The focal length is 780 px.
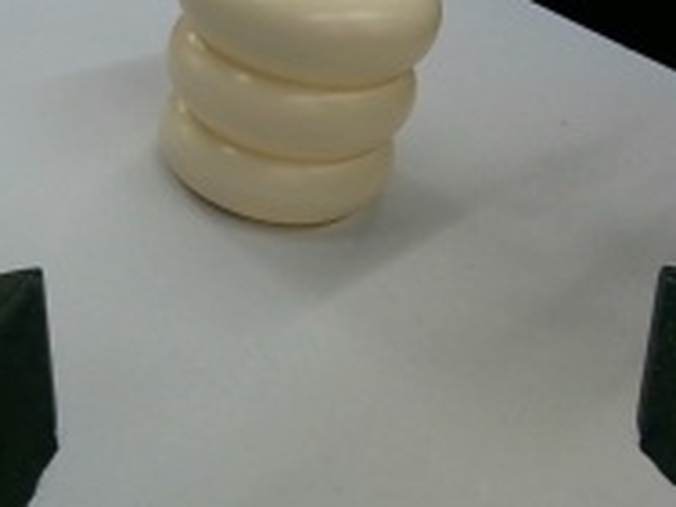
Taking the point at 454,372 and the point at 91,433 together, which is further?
the point at 454,372

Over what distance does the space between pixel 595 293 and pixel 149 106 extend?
22.4 cm

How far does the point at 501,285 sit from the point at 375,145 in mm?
81

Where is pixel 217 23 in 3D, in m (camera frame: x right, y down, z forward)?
(-0.043, -0.081, 0.274)

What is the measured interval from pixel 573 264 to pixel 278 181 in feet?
0.471

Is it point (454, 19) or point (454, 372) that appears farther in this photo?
point (454, 19)

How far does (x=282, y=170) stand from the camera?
0.302 meters

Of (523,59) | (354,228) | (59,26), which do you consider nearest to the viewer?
(354,228)

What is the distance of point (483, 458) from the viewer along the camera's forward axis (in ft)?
0.851

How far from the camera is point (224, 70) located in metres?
0.286

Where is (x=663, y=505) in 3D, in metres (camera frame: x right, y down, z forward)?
(0.107, 0.083, 0.263)

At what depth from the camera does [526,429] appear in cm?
27.5

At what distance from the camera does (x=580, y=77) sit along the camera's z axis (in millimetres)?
527

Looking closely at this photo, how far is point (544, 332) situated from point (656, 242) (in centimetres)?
10.8

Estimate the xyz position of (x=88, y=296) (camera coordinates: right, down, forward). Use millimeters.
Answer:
(-89, 15, 272)

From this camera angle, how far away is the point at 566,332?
12.59 inches

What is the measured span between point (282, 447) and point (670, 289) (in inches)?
6.72

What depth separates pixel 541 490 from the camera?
255mm

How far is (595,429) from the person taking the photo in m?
0.282

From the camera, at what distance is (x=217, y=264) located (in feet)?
0.987

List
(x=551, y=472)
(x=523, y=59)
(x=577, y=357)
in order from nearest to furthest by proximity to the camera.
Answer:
(x=551, y=472), (x=577, y=357), (x=523, y=59)

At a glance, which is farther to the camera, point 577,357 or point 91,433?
point 577,357

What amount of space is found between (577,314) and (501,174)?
101mm
